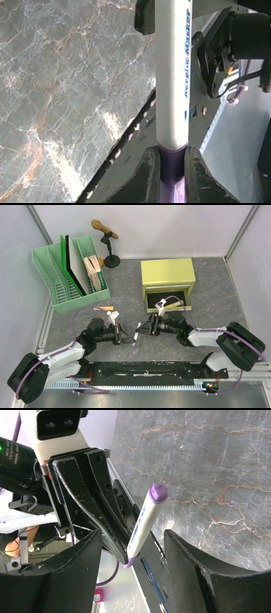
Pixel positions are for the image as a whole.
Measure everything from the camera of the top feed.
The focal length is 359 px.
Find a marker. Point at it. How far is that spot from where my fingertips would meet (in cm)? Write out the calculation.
Where the fingertips would meet: at (173, 153), depth ≈ 14.9 cm
Marker: at (176, 33), depth ≈ 11.9 cm
Ahead = object depth - fingertip depth = 11.9 - 14.9 = -3.0 cm
Right of the fingertips ≈ 0.1 cm
Down from the fingertips ≈ -4.4 cm
Straight-line distance = √(ahead² + right² + down²) = √((-3.0)² + 0.1² + (-4.4)²) = 5.3 cm
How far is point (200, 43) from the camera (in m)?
0.422
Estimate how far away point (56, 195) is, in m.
0.223
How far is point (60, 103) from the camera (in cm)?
22.2
